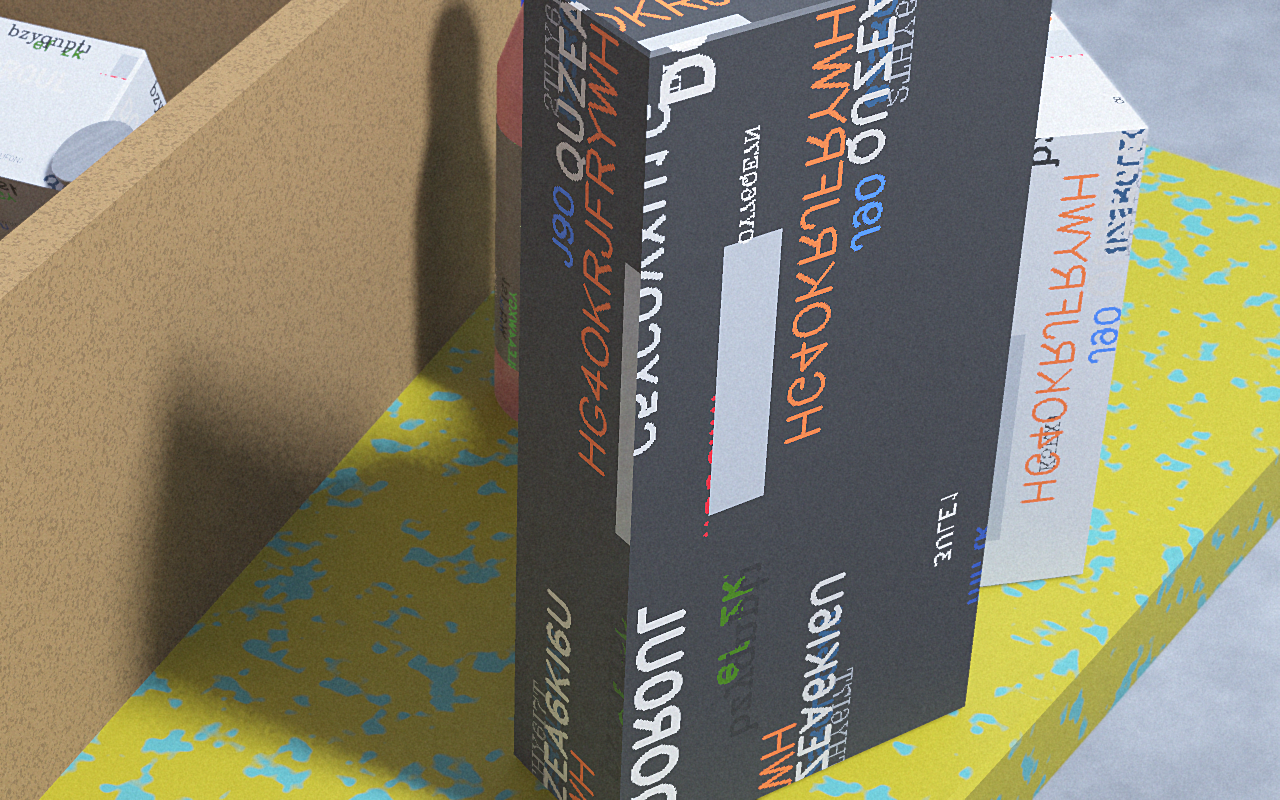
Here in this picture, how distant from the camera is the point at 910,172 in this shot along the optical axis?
0.543 meters

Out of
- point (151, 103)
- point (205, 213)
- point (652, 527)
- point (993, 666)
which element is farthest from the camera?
point (151, 103)

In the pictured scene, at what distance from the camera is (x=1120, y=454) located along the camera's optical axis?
0.724 metres

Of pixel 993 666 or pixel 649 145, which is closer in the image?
pixel 649 145

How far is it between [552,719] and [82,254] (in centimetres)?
13.5

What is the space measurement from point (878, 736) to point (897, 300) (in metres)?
0.113

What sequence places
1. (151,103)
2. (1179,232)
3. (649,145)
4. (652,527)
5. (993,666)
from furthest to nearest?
(1179,232), (151,103), (993,666), (652,527), (649,145)

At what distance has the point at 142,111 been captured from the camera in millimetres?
702

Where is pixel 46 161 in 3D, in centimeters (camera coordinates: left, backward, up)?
(14.0, -68.1, 5.6)

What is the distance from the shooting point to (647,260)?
514 mm

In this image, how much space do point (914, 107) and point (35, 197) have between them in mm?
244

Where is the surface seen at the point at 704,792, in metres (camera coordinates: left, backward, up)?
(-0.013, -0.598, -0.081)

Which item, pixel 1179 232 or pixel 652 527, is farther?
pixel 1179 232

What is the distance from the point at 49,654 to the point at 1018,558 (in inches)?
8.85

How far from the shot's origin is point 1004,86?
1.795 feet

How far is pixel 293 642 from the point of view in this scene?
0.650 m

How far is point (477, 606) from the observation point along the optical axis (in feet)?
2.175

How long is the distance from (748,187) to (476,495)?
19.9cm

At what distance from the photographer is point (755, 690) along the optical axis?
591 millimetres

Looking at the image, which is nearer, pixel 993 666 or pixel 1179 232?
pixel 993 666

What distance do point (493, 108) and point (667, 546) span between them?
225mm

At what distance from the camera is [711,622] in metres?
0.573

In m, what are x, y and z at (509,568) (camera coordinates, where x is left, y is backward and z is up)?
(0.031, -0.676, -0.039)
